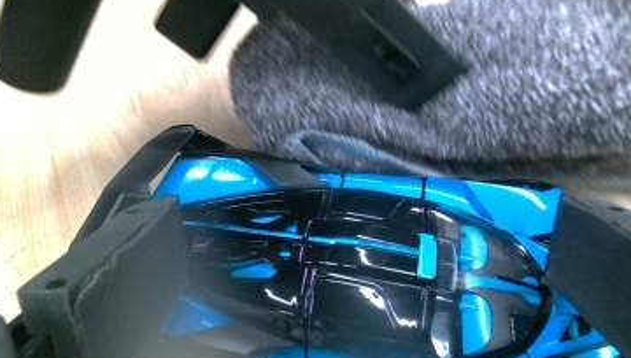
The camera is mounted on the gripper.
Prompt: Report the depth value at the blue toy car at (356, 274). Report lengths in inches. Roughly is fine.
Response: around 3 inches

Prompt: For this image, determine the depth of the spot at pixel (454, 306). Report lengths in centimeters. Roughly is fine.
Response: around 9 centimeters

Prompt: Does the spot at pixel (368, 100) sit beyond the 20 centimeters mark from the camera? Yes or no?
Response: no

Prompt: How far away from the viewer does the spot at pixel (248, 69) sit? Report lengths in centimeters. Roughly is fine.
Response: around 12 centimeters

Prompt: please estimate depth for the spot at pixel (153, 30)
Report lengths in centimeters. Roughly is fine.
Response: around 22 centimeters

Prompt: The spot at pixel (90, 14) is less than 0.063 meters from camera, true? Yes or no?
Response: no

